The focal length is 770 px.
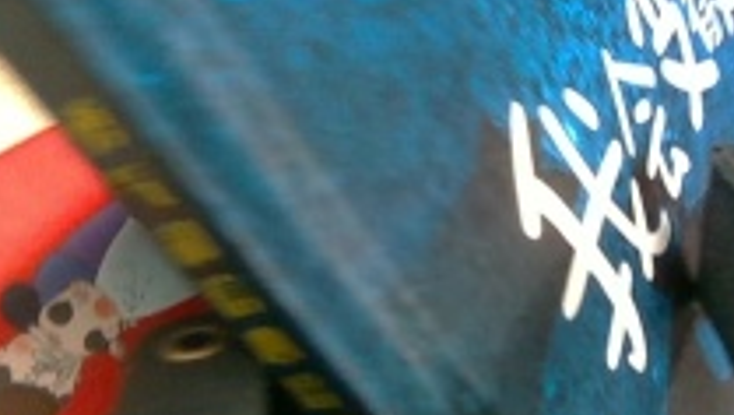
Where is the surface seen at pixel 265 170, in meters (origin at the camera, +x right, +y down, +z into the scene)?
(-0.007, -0.003, 0.053)

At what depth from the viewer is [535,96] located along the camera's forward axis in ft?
0.253

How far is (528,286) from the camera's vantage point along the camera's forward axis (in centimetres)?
6.9

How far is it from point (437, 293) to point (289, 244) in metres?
0.014

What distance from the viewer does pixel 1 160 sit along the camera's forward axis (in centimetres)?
10.6

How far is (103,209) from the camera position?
110 millimetres

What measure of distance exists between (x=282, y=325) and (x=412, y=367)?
10mm

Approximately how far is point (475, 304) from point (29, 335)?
0.060 metres

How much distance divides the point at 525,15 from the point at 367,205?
3.3 centimetres

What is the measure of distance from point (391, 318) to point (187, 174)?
0.018m

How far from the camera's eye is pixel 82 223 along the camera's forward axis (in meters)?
0.108

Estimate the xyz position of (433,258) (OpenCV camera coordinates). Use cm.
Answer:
(0.6, 0.4, 6.2)

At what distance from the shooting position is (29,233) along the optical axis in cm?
10.4

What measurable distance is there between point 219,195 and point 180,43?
0.033 ft

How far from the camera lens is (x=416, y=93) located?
0.065 meters

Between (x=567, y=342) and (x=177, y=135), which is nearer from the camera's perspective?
(x=177, y=135)

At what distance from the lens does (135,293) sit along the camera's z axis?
0.106m

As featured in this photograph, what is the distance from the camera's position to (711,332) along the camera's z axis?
0.091 metres

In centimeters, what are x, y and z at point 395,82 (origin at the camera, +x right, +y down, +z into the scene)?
(0.2, -1.0, 6.4)
